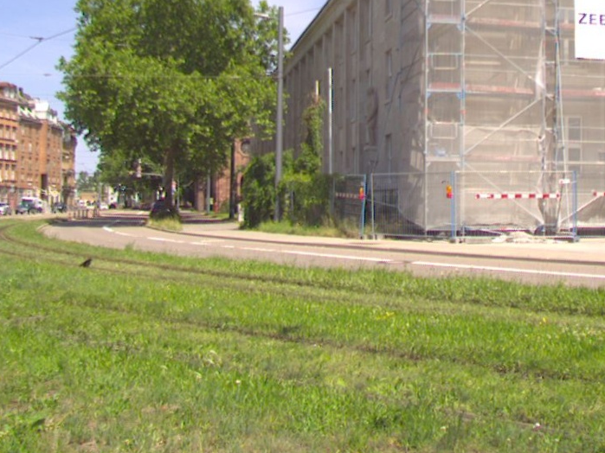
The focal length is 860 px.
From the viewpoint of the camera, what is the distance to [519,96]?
25.6 metres

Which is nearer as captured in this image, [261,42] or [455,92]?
[455,92]

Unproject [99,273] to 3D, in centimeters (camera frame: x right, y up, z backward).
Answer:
(-369, -83, -1626)

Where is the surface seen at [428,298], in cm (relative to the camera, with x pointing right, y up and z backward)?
(189, -105, -1283)

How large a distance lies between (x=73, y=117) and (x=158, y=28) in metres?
6.93

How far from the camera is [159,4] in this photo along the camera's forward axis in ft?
180

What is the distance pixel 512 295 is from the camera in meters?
12.1

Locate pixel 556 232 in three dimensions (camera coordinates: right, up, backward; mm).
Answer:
(8139, -187, -27229)

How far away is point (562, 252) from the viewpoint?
21.5 meters

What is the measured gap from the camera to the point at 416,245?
81.0 ft

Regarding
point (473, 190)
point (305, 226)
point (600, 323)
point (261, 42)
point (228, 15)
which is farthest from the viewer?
point (261, 42)

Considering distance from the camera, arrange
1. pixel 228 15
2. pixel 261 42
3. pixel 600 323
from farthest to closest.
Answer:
pixel 261 42, pixel 228 15, pixel 600 323

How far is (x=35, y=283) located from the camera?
15.3 metres

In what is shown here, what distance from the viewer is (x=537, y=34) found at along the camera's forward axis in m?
25.8

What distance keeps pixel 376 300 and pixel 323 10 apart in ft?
129

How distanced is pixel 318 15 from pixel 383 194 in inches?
712

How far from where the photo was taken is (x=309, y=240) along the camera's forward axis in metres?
28.8

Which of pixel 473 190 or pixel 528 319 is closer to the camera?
pixel 528 319

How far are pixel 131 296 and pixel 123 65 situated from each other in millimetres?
36858

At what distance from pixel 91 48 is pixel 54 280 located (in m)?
37.2

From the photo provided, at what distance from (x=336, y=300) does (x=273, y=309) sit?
5.94ft

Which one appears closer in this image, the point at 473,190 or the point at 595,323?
the point at 595,323

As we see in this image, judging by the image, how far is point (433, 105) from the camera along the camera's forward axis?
989 inches
